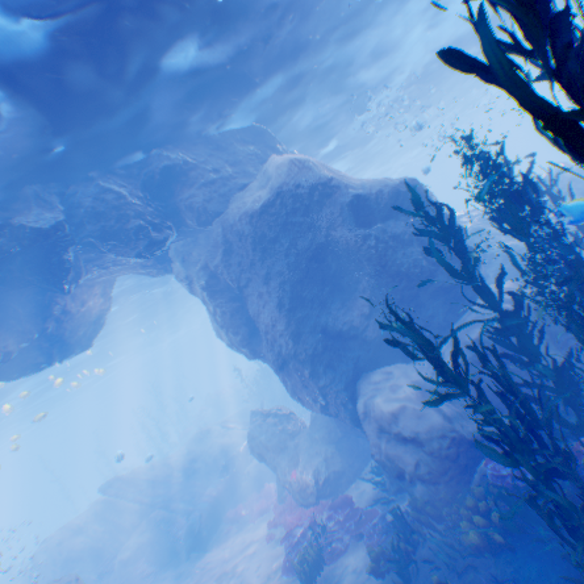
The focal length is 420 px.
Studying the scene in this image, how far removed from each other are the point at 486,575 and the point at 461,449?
7.38 ft

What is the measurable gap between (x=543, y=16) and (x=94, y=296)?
1588cm

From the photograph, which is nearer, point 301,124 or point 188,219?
point 188,219

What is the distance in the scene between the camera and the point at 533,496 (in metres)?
5.27

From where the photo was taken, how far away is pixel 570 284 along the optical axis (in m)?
6.03

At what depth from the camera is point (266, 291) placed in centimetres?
1286

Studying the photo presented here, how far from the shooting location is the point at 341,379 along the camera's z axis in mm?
12866

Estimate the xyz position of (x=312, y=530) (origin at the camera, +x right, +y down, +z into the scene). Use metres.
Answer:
(0.61, 6.71, 12.74)

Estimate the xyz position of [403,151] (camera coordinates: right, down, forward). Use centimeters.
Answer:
(1227, -1559, 4461)

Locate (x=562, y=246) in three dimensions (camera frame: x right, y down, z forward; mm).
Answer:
(4211, -731, 6364)

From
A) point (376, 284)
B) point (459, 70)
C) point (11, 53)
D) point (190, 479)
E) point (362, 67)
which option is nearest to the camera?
point (459, 70)

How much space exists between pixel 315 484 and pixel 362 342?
5373mm

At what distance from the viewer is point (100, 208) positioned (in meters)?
12.0

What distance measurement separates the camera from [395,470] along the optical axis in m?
10.7

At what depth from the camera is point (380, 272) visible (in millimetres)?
11972

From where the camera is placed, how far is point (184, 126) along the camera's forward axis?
1301 cm

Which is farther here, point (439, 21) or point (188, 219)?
point (439, 21)

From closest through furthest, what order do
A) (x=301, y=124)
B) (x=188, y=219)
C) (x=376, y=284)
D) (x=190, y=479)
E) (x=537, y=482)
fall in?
1. (x=537, y=482)
2. (x=376, y=284)
3. (x=188, y=219)
4. (x=301, y=124)
5. (x=190, y=479)

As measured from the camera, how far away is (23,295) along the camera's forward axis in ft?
44.1

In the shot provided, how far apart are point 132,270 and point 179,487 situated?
15.0 metres

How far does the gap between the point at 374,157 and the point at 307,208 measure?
27920mm

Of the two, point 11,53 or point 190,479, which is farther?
point 190,479

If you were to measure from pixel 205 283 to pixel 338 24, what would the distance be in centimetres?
952
